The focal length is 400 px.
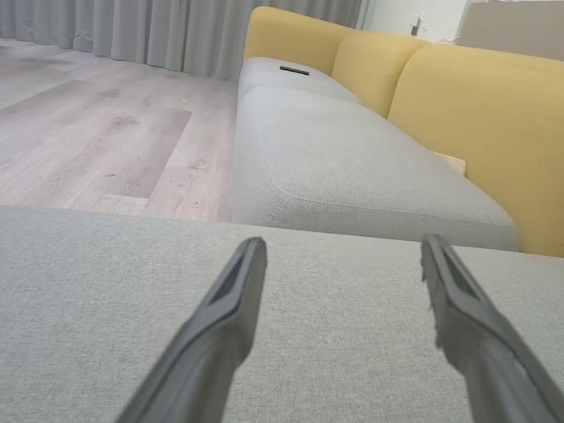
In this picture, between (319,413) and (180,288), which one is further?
(180,288)

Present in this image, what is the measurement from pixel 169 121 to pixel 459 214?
5.694 feet

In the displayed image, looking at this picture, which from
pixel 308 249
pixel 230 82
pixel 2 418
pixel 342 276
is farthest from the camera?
pixel 230 82

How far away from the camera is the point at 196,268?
1.211 ft

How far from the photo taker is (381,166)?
2.692ft

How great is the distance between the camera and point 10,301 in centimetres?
30.2

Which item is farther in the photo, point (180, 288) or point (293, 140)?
point (293, 140)

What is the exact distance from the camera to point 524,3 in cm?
134.2

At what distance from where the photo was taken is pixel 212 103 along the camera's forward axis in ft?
8.938

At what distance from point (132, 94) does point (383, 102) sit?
153.7 centimetres

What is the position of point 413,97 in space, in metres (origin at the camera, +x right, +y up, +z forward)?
(0.511, 0.447, 1.480)

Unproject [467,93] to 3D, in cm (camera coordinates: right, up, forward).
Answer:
(55.2, 35.3, 111.0)

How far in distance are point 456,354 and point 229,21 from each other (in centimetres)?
383.7

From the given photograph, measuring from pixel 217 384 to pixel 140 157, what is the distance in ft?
5.360

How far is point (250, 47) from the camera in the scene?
2.842m

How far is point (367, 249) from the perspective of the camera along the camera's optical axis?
1.512ft

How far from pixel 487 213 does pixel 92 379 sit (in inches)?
29.42

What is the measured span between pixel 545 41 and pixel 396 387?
4.695 feet

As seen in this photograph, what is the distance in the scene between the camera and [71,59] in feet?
10.295

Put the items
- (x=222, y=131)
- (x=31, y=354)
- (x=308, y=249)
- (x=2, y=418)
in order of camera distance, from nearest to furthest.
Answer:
1. (x=2, y=418)
2. (x=31, y=354)
3. (x=308, y=249)
4. (x=222, y=131)

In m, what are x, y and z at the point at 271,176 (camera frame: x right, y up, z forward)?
(-0.017, 0.065, 0.749)

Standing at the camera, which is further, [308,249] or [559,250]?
[559,250]

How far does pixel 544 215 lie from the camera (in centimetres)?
75.9
